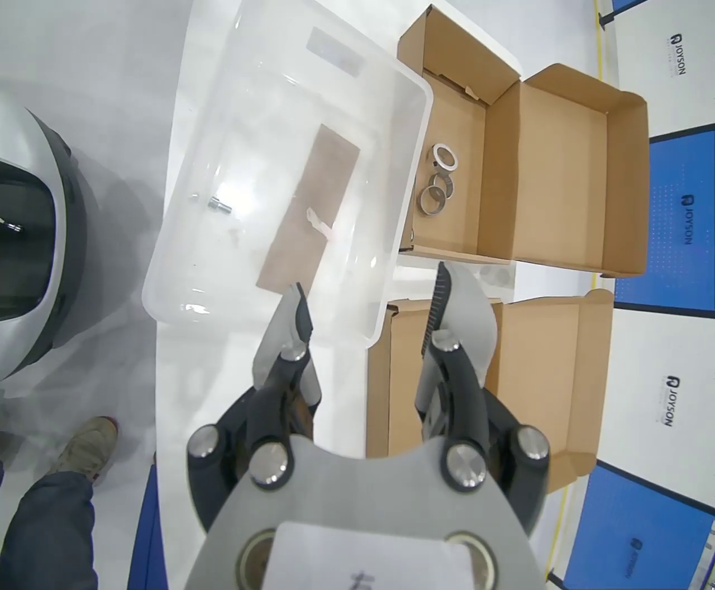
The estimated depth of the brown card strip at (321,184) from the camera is 34 centimeters.
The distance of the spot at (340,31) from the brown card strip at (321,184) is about 15 centimeters.
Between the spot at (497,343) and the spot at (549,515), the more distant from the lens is the spot at (549,515).
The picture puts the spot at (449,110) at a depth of 44 centimeters.
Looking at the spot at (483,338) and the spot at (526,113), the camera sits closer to the spot at (483,338).
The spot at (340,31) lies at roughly 25 centimeters from the camera.
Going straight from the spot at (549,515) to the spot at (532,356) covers 287 centimeters.
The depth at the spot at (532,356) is 47 centimeters.
